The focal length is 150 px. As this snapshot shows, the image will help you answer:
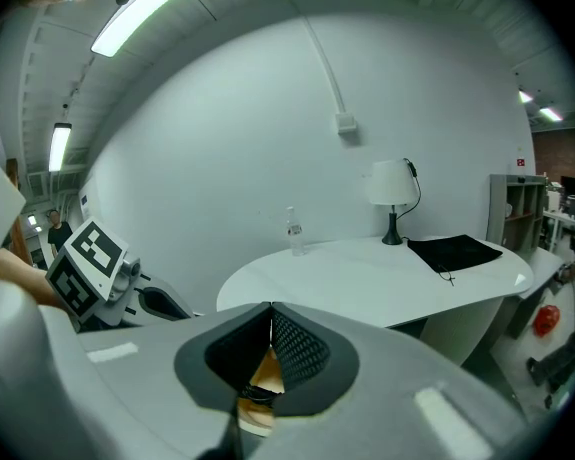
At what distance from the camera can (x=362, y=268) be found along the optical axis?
0.51 meters

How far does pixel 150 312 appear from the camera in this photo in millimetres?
131

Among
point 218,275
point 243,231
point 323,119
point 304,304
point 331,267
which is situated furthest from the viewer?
point 218,275

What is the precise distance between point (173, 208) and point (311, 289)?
1088 millimetres

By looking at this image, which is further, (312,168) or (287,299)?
(312,168)

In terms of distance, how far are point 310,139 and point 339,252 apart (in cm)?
55.5

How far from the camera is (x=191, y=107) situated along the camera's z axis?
714 mm

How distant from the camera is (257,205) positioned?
81.8 cm

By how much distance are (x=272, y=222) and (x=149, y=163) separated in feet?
3.72

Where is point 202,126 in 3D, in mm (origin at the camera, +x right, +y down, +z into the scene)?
(-511, -644, 742)

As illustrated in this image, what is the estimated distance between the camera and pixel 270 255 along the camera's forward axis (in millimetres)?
765

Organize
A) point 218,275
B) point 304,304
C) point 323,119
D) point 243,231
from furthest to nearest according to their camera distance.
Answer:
point 218,275 → point 243,231 → point 323,119 → point 304,304

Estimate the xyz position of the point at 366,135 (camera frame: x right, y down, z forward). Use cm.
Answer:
(38.8, -45.4, 62.9)

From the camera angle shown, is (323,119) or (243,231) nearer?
(323,119)

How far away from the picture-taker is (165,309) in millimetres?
171

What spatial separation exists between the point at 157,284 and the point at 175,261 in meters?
1.20

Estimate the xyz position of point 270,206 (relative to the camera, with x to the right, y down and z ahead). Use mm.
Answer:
(-91, -127, 806)

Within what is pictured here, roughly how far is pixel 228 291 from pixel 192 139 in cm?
93.5

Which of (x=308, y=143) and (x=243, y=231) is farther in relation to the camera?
(x=243, y=231)

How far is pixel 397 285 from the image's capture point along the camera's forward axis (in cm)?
37.8

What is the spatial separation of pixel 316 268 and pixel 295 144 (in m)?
0.59

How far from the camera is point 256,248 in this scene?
0.89m

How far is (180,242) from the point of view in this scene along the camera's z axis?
100.6cm
